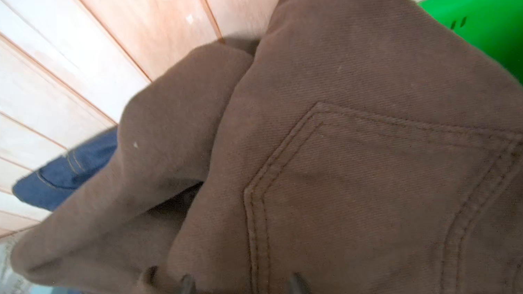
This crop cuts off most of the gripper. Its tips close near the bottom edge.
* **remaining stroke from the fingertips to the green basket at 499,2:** 13.1 centimeters
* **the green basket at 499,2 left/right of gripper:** right
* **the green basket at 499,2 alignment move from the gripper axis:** right 18.9 centimeters, up 10.3 centimeters
